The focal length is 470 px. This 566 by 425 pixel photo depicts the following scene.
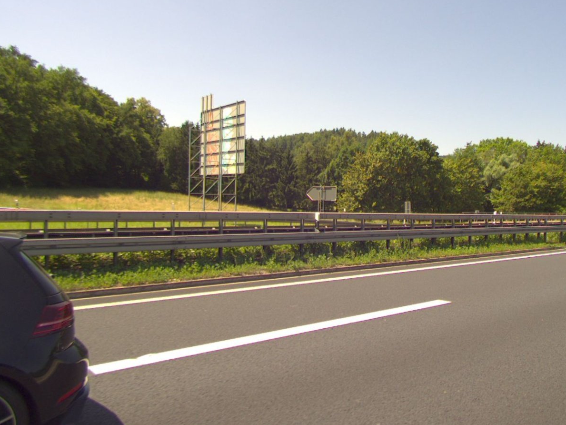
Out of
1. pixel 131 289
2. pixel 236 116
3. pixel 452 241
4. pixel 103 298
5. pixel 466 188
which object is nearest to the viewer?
pixel 103 298

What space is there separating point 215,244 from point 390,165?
4041cm

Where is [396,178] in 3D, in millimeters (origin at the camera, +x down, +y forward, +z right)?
(-3507, 50779, 12372)

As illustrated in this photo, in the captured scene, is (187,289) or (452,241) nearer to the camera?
(187,289)

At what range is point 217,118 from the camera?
30544mm

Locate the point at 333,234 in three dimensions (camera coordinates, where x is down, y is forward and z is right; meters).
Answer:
(0.63, 14.19, 1.54)

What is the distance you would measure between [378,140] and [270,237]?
4199 cm

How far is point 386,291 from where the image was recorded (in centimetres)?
923

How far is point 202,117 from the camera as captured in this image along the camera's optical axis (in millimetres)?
31914

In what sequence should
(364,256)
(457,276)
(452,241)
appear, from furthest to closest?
(452,241) > (364,256) > (457,276)

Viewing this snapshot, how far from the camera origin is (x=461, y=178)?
5484 centimetres

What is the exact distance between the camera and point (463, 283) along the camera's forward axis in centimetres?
1022

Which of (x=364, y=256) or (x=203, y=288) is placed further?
(x=364, y=256)

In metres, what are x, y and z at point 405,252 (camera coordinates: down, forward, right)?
(1.29, 15.56, 4.13)

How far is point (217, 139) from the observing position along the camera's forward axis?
3051cm

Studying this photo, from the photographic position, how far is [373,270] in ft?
42.5

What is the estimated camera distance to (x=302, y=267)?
12816 millimetres

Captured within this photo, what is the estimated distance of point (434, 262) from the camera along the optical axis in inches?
598

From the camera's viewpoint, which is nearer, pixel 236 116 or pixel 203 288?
pixel 203 288

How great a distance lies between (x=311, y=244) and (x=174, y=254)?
4.37m

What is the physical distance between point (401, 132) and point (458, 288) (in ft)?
148

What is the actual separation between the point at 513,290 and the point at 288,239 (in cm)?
606

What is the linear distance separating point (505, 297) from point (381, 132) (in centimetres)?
4468
